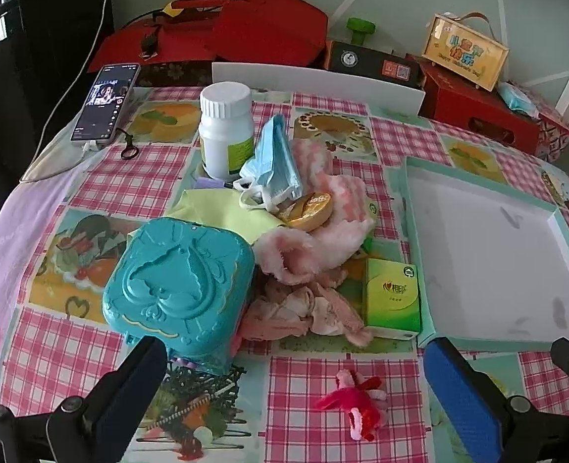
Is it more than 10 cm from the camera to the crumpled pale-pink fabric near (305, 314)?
yes
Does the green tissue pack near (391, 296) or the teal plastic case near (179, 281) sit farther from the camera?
the green tissue pack
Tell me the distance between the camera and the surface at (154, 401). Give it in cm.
approximately 18.3 cm
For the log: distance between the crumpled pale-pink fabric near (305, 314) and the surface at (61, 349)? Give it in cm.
approximately 21.0 cm
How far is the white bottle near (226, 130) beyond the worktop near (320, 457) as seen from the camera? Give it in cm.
approximately 11.5 cm
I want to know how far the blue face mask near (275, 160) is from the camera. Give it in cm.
approximately 25.9 cm
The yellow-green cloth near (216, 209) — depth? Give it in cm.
approximately 26.8 cm
